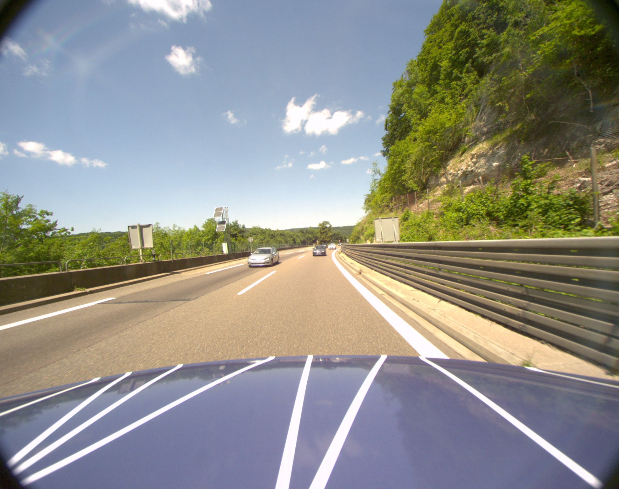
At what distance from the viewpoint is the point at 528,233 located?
259 inches

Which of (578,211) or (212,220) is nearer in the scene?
(578,211)

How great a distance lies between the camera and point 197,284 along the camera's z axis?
9926 mm

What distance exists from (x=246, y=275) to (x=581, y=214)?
12660mm

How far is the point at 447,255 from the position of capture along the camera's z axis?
4.64m

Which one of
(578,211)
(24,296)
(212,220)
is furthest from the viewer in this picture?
(212,220)

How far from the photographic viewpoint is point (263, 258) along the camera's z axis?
51.7 feet

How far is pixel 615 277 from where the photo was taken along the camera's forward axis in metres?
1.99

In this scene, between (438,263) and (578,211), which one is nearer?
(438,263)

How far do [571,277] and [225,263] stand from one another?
2106 cm

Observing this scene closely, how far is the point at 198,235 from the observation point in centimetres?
2922

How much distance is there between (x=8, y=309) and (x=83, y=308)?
1.71 meters

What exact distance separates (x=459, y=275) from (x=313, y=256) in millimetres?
23202

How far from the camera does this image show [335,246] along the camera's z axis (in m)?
57.8

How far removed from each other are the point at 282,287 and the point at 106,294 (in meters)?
6.67

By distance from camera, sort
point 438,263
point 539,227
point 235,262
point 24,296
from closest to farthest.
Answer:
point 438,263 < point 539,227 < point 24,296 < point 235,262

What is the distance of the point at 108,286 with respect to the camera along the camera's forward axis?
30.0ft

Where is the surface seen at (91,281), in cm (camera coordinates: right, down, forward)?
(-851, 135, 843)

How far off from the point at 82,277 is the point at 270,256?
983 cm

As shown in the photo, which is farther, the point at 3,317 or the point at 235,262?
the point at 235,262

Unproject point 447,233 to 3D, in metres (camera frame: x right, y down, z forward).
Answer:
(6.50, -0.65, 10.33)

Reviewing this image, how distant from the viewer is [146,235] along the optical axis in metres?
11.6

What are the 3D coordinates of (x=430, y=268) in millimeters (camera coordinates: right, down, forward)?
(2936, 532, 5337)
